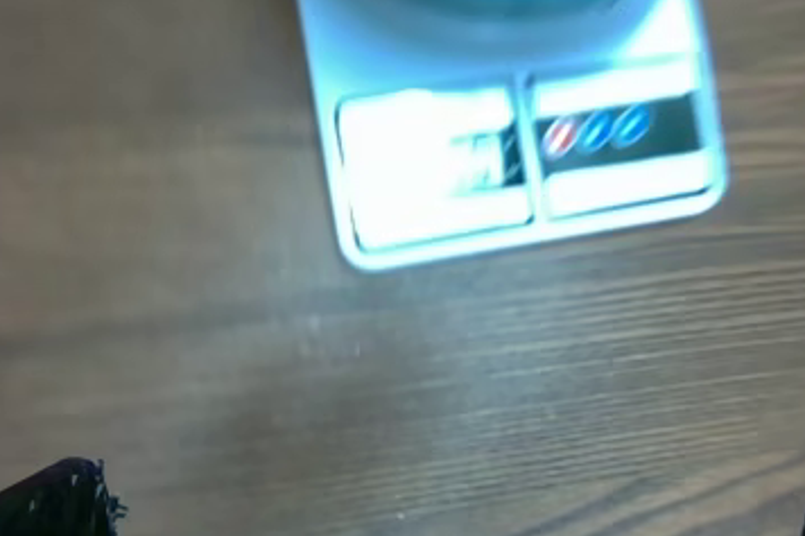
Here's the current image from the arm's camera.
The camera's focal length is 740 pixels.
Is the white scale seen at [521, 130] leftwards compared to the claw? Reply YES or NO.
NO

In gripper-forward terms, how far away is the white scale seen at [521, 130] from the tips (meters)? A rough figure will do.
0.20

